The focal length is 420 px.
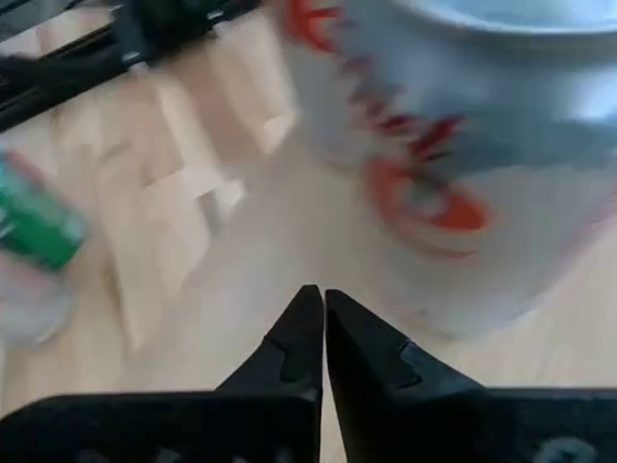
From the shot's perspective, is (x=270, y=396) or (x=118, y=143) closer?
(x=270, y=396)

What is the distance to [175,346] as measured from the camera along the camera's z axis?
17.1 cm

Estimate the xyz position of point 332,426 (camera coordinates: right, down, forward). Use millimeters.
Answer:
(9, 71, 151)

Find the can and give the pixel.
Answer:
(490,143)

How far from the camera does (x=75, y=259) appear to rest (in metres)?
0.380

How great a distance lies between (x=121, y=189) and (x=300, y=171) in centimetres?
27.9

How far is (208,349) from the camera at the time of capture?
0.551 ft

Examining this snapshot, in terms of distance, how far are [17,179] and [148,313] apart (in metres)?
0.145

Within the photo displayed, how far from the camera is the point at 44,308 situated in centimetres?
32.4

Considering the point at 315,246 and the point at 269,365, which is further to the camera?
the point at 315,246

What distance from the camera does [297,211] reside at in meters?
0.189

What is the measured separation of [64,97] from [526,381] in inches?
21.32

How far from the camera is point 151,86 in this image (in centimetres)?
46.8

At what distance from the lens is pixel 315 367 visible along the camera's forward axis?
6.4 centimetres

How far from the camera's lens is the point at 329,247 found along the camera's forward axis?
17.8cm

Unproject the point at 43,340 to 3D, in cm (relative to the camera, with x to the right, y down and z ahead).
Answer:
(-22.9, 9.4, 34.7)

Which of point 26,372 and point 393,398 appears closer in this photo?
point 393,398

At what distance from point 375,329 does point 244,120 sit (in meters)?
0.372
